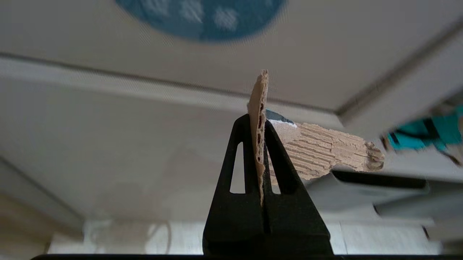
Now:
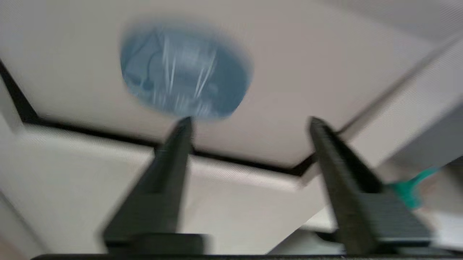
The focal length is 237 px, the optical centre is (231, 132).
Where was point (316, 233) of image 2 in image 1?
[335, 176]
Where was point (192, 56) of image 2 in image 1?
out of view
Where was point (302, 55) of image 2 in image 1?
out of view
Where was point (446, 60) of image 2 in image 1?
out of view
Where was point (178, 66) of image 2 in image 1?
out of view
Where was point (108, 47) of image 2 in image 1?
out of view
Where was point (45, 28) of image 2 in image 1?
out of view
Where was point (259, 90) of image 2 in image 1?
out of view
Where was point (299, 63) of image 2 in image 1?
out of view
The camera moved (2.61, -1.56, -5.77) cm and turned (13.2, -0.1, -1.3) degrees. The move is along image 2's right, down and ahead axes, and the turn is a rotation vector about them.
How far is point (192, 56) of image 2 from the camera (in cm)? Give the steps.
In image 1: out of view, so can't triangulate
Estimated depth ~ 15.6 cm
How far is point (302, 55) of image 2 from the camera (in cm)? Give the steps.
In image 1: out of view, so can't triangulate
Estimated depth ~ 15.7 cm
